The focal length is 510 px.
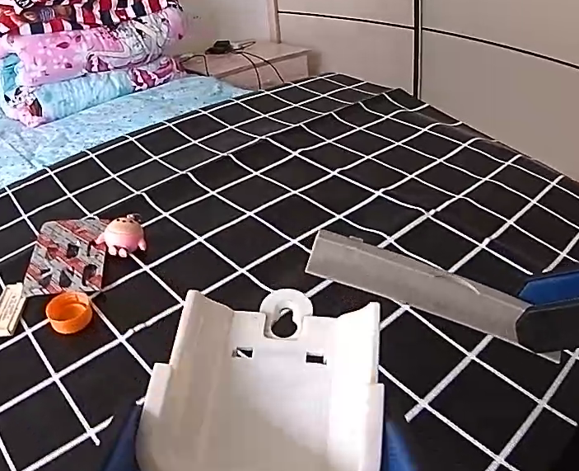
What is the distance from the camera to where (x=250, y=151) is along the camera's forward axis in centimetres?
48.3

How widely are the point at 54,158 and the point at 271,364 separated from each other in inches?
48.23

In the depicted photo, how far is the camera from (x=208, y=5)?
78.63 inches

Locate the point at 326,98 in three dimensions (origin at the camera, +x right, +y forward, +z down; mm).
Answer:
(46, 600, -167)

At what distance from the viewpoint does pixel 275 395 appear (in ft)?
0.39

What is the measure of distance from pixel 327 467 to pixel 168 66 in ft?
5.97

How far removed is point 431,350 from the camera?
273mm

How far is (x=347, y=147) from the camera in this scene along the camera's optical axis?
1.598 ft

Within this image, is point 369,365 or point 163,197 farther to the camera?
point 163,197

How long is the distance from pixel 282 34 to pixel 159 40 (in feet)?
2.80

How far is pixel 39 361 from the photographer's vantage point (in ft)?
0.89

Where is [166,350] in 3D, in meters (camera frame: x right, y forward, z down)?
(-0.070, 0.278, 0.066)

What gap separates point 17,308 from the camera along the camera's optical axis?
0.31 meters

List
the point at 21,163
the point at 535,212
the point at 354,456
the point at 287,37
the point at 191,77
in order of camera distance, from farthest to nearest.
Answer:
the point at 287,37 > the point at 191,77 > the point at 21,163 > the point at 535,212 > the point at 354,456

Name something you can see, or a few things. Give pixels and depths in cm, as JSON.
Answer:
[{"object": "black checked bedspread", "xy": [408, 185], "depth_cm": 42.4}, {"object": "orange bottle cap", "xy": [67, 313], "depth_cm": 29.7}, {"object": "white plastic dustpan", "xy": [261, 382], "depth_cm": 12.1}, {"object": "beige stick", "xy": [3, 309], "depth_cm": 30.8}, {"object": "silver-red blister pack", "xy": [67, 259], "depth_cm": 33.7}, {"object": "pink pig toy", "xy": [124, 233], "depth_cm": 34.7}]

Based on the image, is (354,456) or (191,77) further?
(191,77)

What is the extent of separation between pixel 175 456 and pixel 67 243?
0.950 feet

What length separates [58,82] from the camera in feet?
4.77
